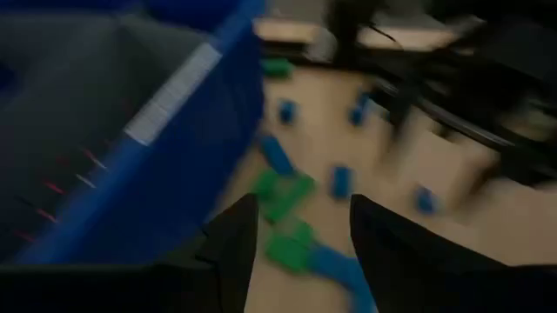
Which has more distance from the camera: the spot at pixel (x=261, y=188) or the spot at pixel (x=356, y=272)?
=> The spot at pixel (x=261, y=188) is more distant.
Is the spot at pixel (x=117, y=36) nearer the camera than the spot at pixel (x=98, y=210) is?
=> No.
How far from the camera would you say the spot at pixel (x=233, y=170) is?
=> It's about 42.2 cm away.
How much is the distance from the spot at pixel (x=261, y=188) to the spot at pixel (x=233, y=170)?
=> About 4.9 cm, straight-line.
Does the spot at pixel (x=329, y=84) lie beyond 20 cm of the camera?
=> Yes.
